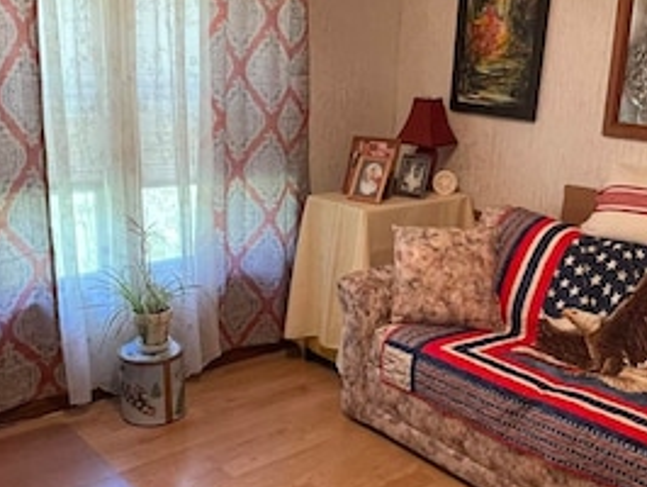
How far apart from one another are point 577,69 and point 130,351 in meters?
2.20

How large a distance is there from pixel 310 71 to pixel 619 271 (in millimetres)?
1755

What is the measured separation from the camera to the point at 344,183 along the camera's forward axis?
12.1 feet

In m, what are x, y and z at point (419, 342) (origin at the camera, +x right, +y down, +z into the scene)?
(0.36, 0.37, 2.63)

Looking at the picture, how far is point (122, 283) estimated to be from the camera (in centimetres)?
309

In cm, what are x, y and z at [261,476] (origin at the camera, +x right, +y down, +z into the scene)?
(-22, 84, 258)

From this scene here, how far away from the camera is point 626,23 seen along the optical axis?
9.26 ft

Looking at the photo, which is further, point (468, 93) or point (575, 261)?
point (468, 93)

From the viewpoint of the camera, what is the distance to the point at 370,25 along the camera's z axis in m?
3.71

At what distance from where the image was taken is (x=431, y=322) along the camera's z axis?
2.79 meters

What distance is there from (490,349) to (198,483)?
115 centimetres

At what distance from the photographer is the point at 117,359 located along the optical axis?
3139 millimetres

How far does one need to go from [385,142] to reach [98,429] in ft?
5.97

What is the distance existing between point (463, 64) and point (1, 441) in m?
2.61

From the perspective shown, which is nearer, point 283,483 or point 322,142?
point 283,483

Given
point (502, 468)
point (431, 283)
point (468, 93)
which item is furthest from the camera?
point (468, 93)

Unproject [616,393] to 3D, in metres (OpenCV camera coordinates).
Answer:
(0.94, 0.48, 2.23)

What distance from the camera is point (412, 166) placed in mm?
3555

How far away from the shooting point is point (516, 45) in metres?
3.25

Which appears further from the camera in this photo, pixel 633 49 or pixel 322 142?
pixel 322 142

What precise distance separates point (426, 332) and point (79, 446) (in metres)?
1.40

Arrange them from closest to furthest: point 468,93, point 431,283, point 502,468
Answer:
point 502,468
point 431,283
point 468,93

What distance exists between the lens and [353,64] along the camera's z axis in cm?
370
